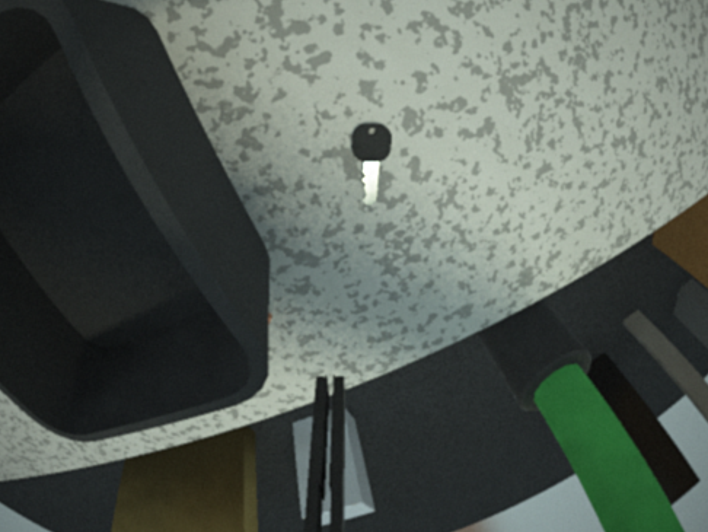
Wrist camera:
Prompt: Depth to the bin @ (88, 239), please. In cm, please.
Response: about 17.6 centimetres

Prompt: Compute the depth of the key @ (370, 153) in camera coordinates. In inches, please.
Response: about 7.2 inches

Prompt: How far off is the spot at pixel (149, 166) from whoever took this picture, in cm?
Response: about 9.6 centimetres

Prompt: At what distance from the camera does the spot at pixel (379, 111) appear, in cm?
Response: about 17.5 centimetres

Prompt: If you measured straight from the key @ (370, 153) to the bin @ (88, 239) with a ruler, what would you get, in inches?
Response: about 6.7 inches

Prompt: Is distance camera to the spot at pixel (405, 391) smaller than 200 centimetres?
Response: yes

